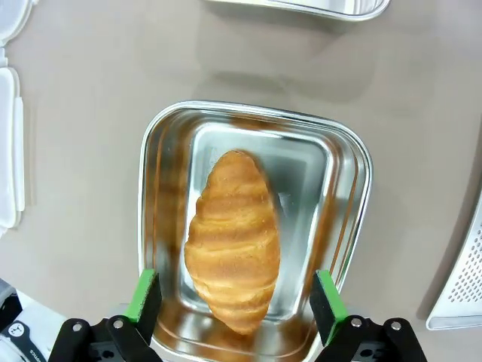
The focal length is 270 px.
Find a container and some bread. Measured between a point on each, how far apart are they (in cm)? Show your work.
Container: at (317, 164), depth ≈ 18.4 cm
Bread: at (231, 249), depth ≈ 16.7 cm
Offset across the image ≈ 8.0 cm
Depth offset = 18.4 − 16.7 = 1.7 cm
Straight-line distance = √(offset across the image² + depth offset²) = √(8.0² + 1.7²) = 8.2 cm
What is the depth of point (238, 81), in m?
0.179
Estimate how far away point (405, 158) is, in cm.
17.7
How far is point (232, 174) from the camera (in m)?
0.173
